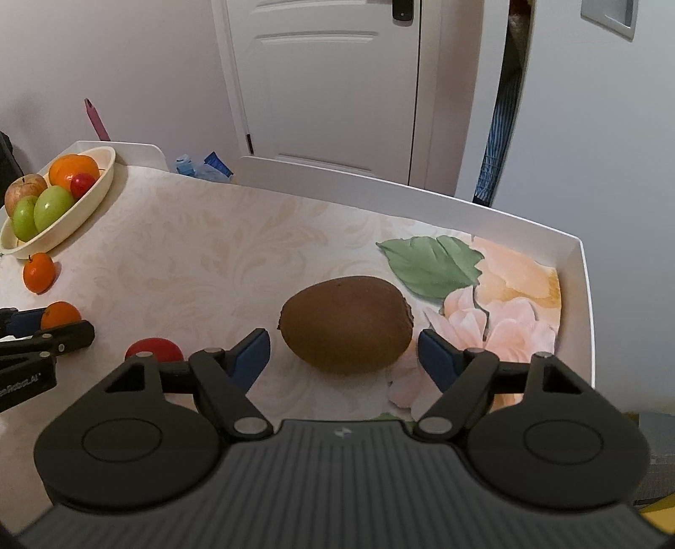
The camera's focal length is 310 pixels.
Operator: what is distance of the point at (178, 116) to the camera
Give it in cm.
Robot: Its depth is about 101.2 centimetres.
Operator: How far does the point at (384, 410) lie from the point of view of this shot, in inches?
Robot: About 5.6 inches from the camera.
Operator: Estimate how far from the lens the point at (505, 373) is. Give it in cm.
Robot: I'd estimate 8.1 centimetres.
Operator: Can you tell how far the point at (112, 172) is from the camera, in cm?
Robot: Maybe 28.3 centimetres.
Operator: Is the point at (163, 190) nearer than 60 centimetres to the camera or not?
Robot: yes
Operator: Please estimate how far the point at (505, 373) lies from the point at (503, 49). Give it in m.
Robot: Best guess: 0.210 metres.
